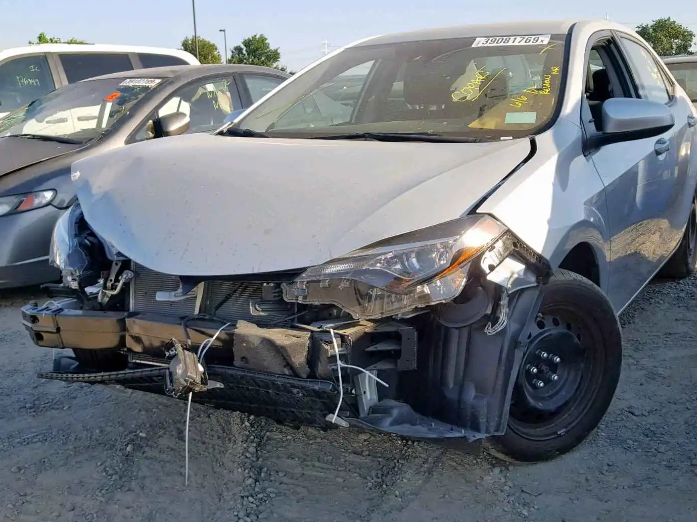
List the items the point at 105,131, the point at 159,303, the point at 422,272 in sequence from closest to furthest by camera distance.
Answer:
the point at 422,272, the point at 159,303, the point at 105,131

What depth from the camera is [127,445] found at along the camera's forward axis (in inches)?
126

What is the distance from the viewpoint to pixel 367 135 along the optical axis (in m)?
3.31

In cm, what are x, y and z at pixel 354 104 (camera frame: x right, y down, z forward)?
(3, -80, 386)

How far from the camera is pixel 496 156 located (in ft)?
9.07

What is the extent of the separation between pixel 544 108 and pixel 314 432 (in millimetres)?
1704

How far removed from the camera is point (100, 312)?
2751 millimetres

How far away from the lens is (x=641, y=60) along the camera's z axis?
4.39 meters

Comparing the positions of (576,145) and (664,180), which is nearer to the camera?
(576,145)

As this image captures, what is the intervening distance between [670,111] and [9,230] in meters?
4.08

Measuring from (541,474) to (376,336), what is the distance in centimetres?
100

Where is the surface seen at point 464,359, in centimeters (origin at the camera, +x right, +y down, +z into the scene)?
(38, 33, 247)

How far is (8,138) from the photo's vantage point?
588cm

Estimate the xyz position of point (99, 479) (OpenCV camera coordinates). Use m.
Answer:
(-0.97, 0.85, 2.93)

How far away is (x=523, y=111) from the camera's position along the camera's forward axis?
127 inches

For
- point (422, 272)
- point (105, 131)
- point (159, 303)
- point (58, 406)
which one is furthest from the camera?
point (105, 131)

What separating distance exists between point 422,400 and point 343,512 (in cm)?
51

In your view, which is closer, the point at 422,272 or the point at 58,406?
the point at 422,272

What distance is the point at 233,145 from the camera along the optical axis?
3350mm

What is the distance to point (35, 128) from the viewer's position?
236 inches

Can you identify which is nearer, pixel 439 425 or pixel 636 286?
pixel 439 425

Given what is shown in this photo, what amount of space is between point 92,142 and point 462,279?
408cm

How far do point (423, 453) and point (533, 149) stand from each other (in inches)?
50.7
